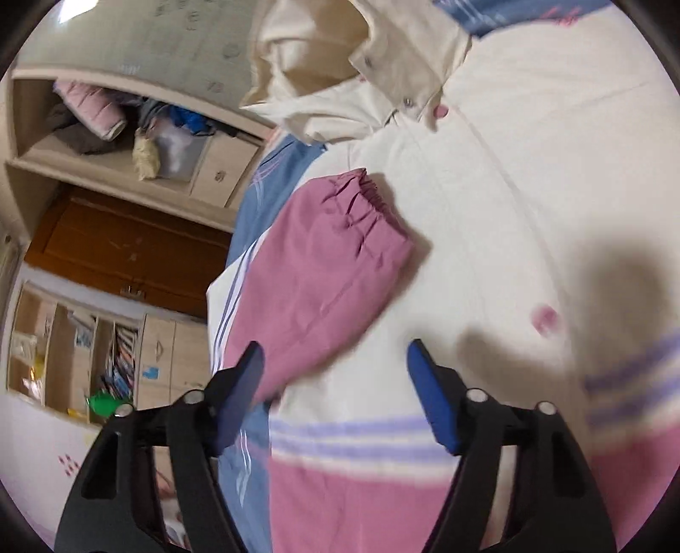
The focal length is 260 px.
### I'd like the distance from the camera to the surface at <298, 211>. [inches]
9.1 inches

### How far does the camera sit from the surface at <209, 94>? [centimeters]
65.4 centimeters

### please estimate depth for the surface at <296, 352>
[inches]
7.8 inches

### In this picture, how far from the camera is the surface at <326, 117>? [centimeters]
26.9 centimeters

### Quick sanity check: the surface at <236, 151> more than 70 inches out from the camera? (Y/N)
N

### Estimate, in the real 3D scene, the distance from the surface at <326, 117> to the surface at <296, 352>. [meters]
0.259 meters

